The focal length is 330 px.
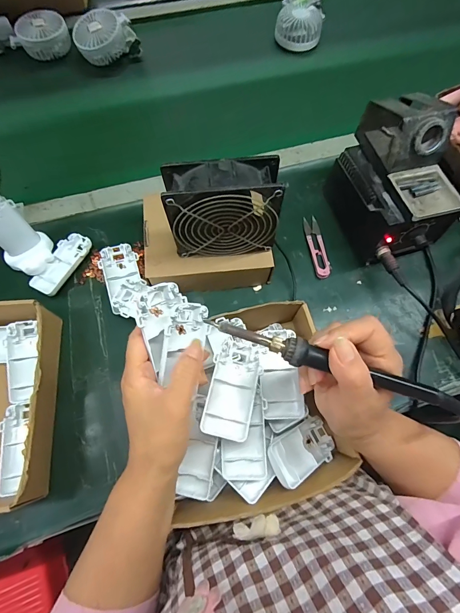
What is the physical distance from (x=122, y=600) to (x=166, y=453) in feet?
0.414

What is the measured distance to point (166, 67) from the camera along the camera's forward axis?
2.309 ft

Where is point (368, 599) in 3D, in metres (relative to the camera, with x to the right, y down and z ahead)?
(0.086, 0.182, 0.203)

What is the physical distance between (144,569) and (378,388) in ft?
0.801

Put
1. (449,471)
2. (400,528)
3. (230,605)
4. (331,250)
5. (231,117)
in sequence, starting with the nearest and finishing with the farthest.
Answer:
(230,605), (400,528), (449,471), (331,250), (231,117)

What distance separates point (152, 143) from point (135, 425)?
0.741m

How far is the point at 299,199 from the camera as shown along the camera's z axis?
515 mm

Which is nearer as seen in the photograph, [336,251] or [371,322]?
[371,322]

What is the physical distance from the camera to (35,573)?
0.563m

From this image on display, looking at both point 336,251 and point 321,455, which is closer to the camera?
point 321,455

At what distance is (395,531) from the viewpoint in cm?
24.5

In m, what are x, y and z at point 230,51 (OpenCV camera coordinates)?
(0.001, -0.544, 0.694)

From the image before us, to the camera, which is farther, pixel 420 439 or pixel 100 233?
pixel 100 233

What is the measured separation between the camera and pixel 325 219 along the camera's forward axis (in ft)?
1.646

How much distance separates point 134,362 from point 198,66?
2.354 ft

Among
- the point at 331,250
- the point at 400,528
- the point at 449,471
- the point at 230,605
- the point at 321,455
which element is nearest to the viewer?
the point at 230,605

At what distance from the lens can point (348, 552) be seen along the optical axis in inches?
9.15

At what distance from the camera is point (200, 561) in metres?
0.260

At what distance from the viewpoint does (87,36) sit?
1.918 feet

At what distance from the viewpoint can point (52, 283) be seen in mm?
446

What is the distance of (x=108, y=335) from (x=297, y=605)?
33.6cm

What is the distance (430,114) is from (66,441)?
22.10 inches

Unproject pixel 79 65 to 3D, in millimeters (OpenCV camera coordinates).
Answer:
(-309, -493, 667)
